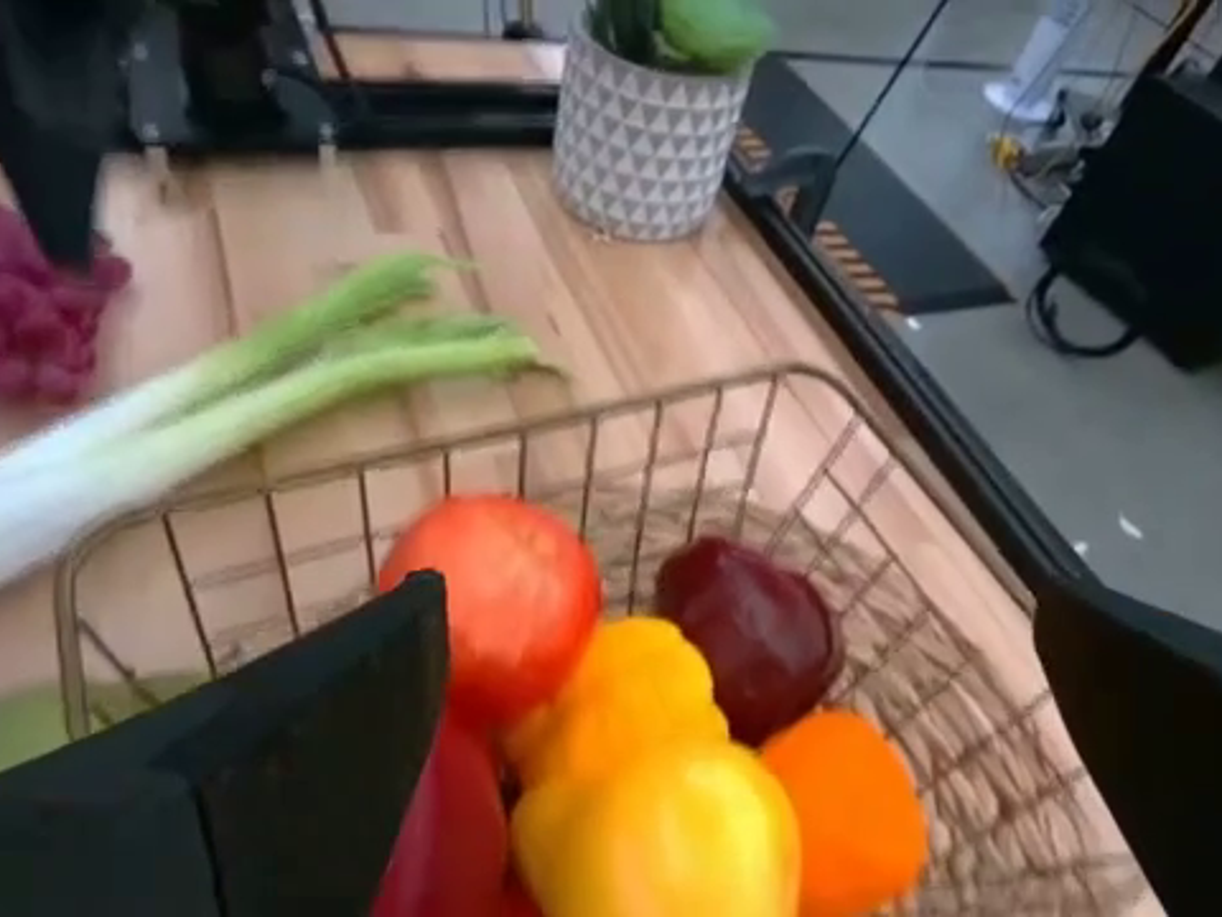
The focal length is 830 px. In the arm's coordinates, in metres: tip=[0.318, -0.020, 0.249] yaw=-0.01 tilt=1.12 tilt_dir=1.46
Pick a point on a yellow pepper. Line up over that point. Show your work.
Yellow pepper: at (663, 829)
Going straight down, the gripper lands: below the image
Gap right in the image ~ 0.014 m
Gap up in the image ~ 0.017 m
Image right, in the arm's axes = (cos(yaw), sin(yaw)) = (cos(-0.01), sin(-0.01)) = (1.000, -0.010)
Image up, in the arm's axes = (-sin(yaw), cos(yaw)) = (0.010, 1.000)
Move = gap right * image right + gap up * image up = 0.014 * (1.000, -0.010) + 0.017 * (0.010, 1.000) = (0.014, 0.017) m
Target = tip + move = (0.318, -0.020) + (0.014, 0.017) = (0.332, -0.003) m
Distance to move = sqrt(0.014**2 + 0.017**2) = 0.022 m
Lined up to begin with (within 0.02 m)? 0.022 >= 0.02, so no
